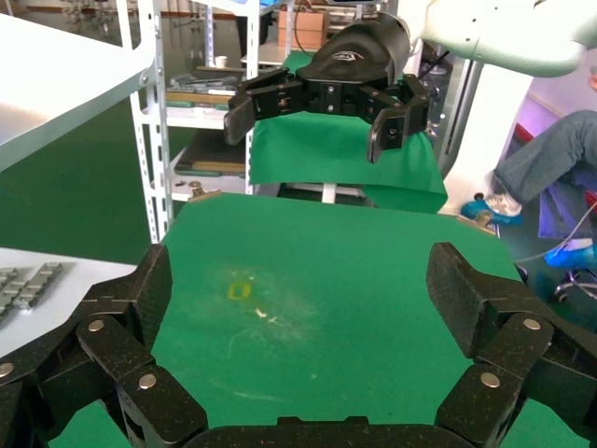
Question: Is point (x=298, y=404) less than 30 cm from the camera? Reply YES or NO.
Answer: NO.

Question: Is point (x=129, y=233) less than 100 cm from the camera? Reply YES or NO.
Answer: NO.

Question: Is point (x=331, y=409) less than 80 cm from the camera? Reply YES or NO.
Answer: YES.

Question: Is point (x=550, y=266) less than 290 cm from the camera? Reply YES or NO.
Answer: YES.

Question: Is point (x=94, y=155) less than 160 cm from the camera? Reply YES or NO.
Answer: NO.

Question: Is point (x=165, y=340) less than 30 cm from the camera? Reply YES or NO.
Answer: NO.

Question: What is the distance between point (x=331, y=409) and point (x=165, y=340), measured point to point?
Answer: 21.8 cm.

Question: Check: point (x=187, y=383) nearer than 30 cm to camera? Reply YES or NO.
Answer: NO.

